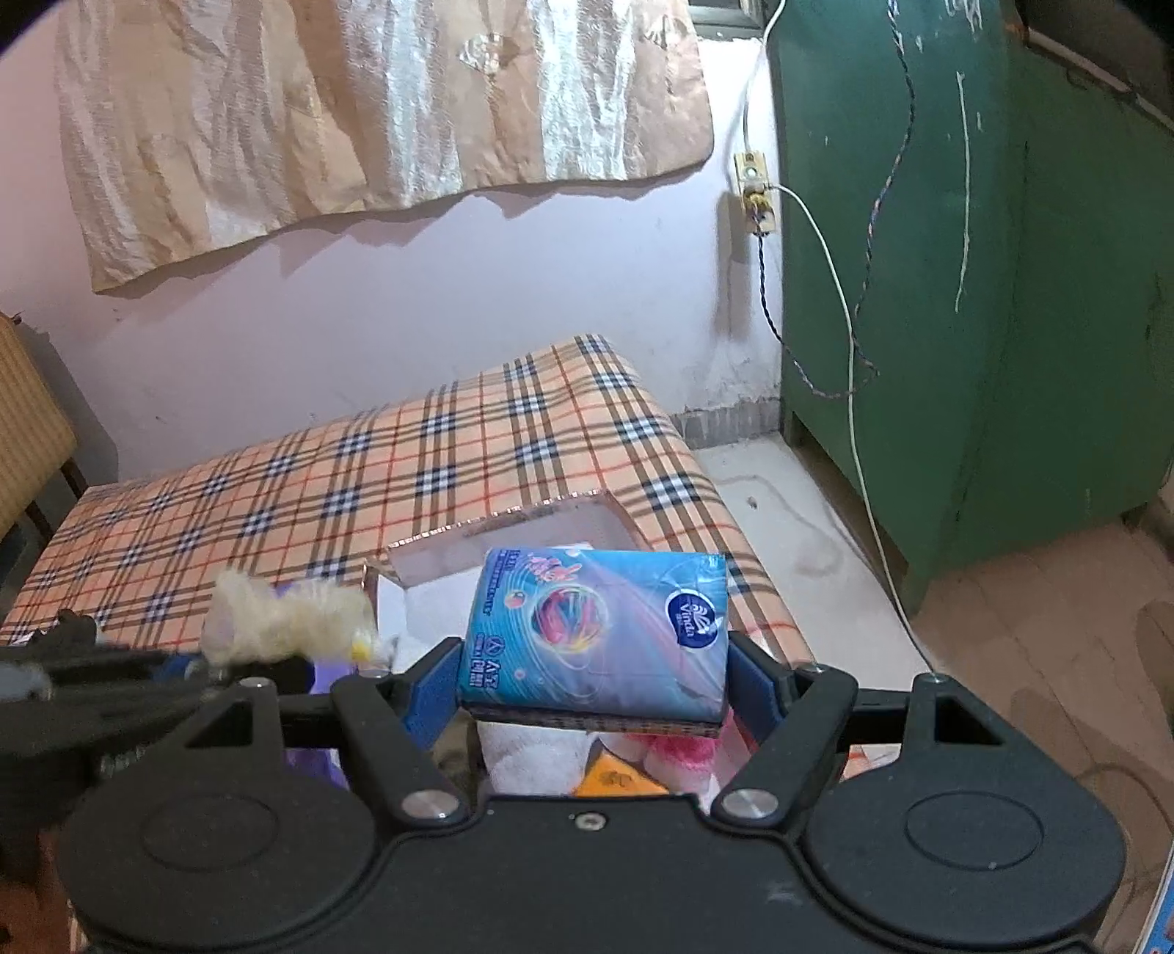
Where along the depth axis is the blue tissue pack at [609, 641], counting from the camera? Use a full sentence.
The camera is separated from the blue tissue pack at [609, 641] by 12.6 cm.

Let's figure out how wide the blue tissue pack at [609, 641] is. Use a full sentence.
The real-world width of the blue tissue pack at [609, 641] is close to 6.3 cm.

